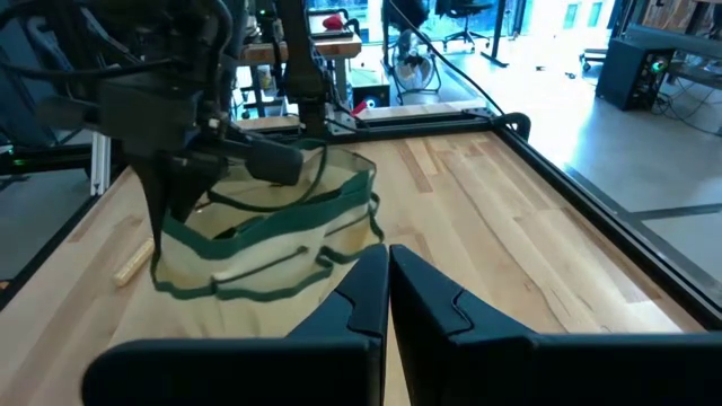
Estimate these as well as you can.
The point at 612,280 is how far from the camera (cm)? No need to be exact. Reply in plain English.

The distance between the lens and the point at 612,280 is 40 cm.

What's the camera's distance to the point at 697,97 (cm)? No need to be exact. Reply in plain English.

The point at 697,97 is at a depth of 272 cm.

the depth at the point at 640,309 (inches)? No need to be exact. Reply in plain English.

From the lens, the point at 640,309 is about 15 in away.

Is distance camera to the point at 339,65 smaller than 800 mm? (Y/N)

N

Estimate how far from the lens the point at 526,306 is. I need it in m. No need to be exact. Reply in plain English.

The z-distance from the camera to the point at 526,306 is 0.38 m.

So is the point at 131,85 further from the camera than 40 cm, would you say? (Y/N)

N

